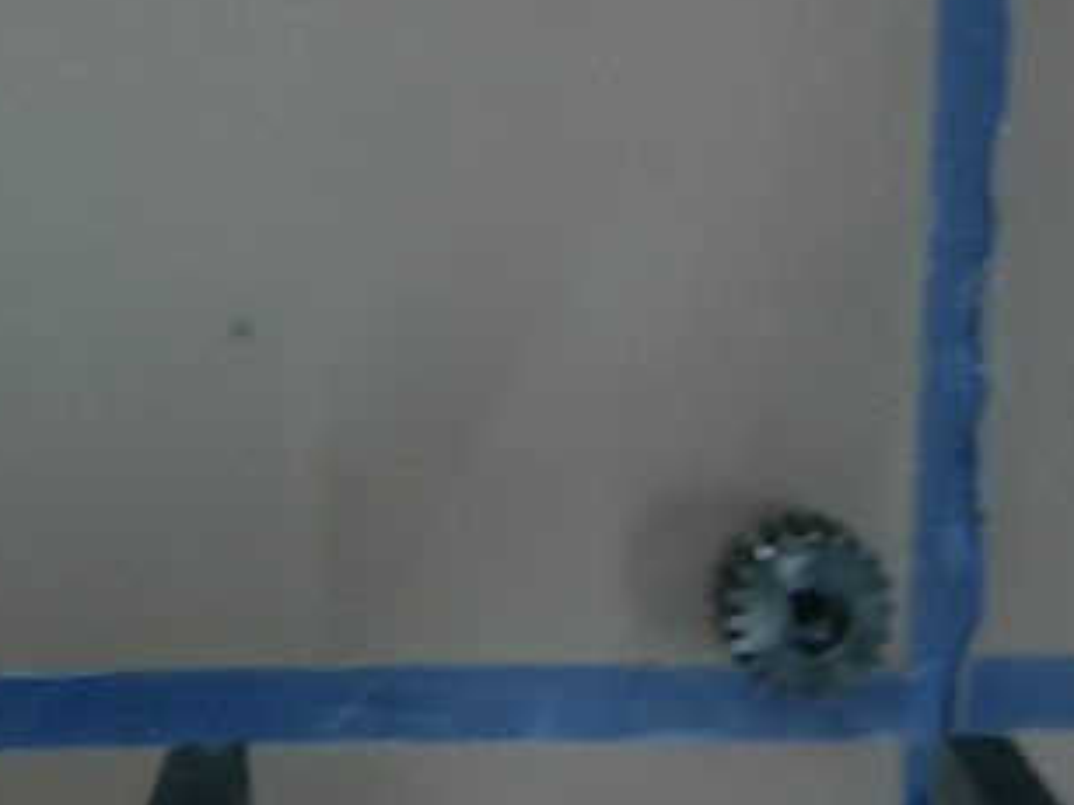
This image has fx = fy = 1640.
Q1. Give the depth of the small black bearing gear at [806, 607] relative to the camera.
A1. 21.6 centimeters.

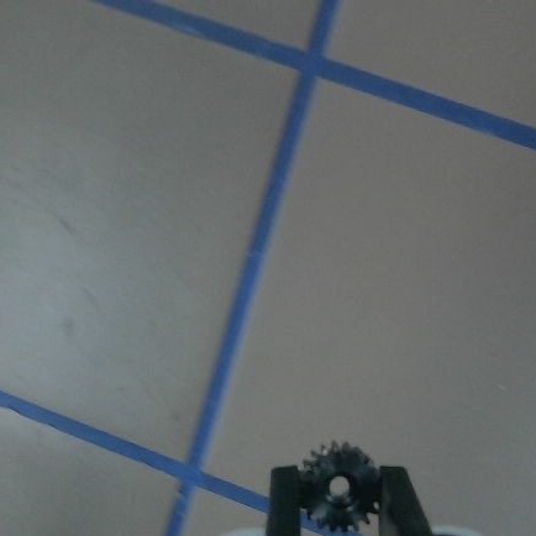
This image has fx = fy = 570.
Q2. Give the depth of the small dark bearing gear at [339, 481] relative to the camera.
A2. 15.3 centimeters.

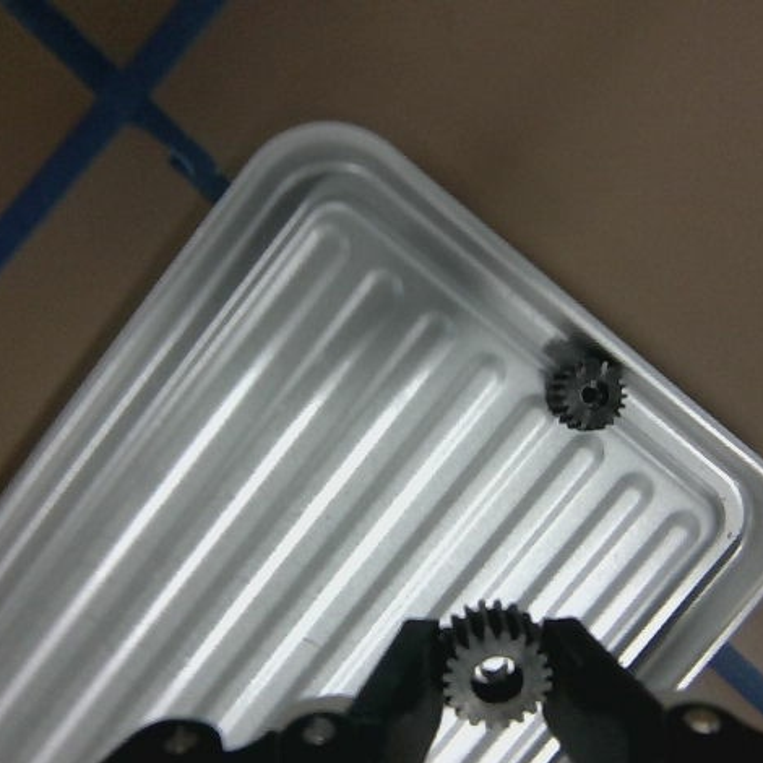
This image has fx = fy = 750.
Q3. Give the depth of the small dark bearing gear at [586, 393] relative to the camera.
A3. 22.7 centimeters.

